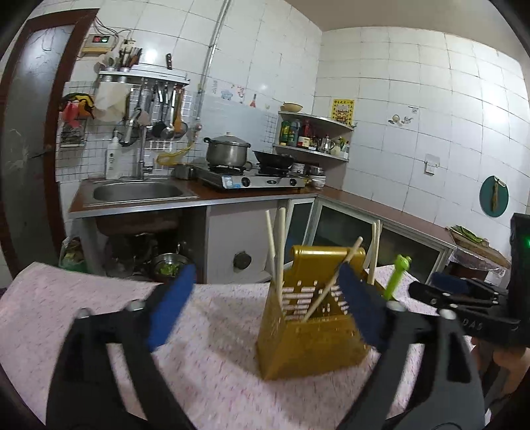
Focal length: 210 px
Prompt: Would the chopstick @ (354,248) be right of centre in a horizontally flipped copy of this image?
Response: no

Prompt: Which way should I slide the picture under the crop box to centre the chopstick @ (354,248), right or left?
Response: left

